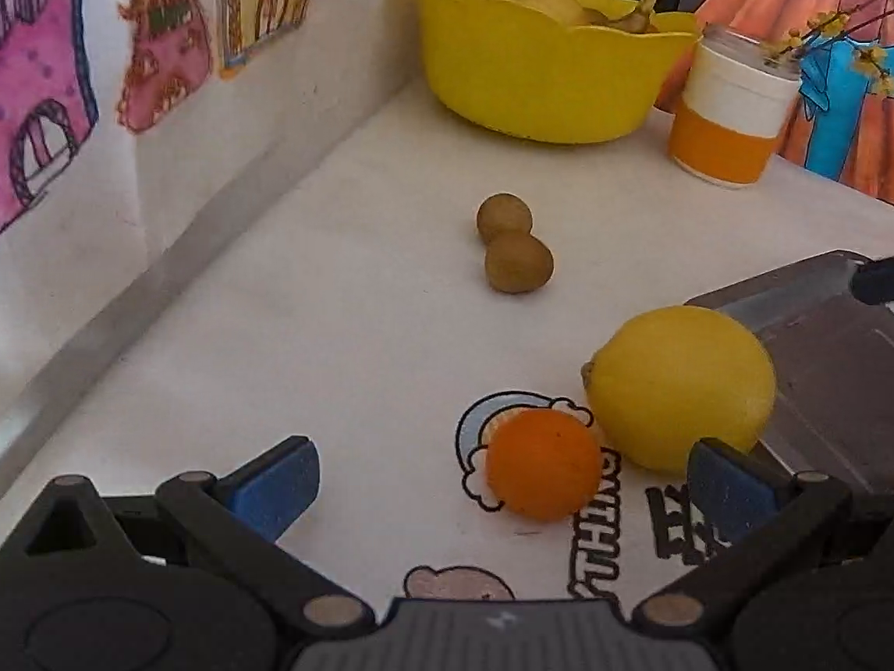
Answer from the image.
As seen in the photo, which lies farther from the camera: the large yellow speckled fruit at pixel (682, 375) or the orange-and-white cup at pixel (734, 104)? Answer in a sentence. The farther one is the orange-and-white cup.
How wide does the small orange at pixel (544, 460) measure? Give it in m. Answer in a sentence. I'd say 0.034 meters.
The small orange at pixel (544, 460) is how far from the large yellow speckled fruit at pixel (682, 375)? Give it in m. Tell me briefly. Roughly 0.046 meters in a straight line.
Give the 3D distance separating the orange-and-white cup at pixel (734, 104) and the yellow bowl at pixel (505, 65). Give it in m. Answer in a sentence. I get 0.158 meters.
